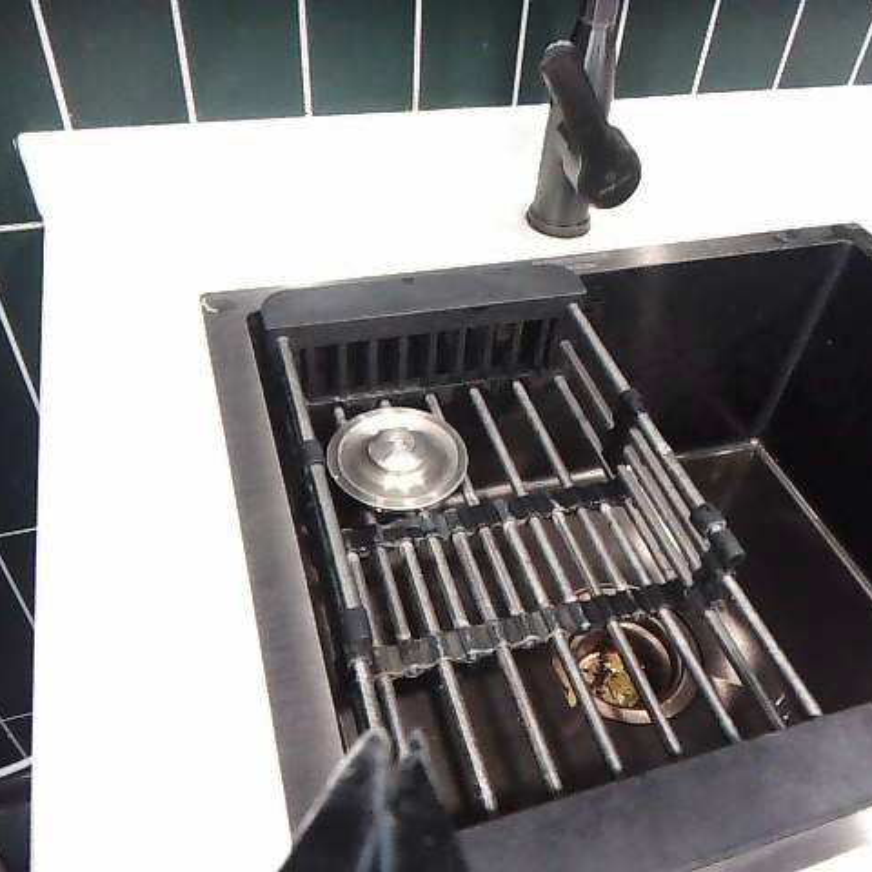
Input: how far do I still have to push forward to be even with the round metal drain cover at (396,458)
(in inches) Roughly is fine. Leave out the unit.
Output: 14
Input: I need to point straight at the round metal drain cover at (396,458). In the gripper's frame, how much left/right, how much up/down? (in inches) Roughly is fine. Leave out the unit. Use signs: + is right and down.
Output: -2, 7
